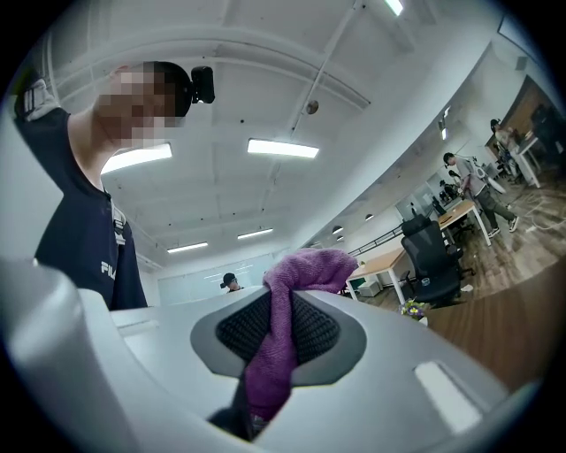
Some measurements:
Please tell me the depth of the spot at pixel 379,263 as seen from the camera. 1.89 m
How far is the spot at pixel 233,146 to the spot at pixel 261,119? 0.77 m
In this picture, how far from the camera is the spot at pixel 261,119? 2.08 m
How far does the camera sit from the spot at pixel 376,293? 2.35 m
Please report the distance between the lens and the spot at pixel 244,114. 1.89 m
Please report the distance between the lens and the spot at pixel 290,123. 2.31 m
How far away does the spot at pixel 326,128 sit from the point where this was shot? 2.56 m
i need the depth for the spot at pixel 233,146 2.41 m
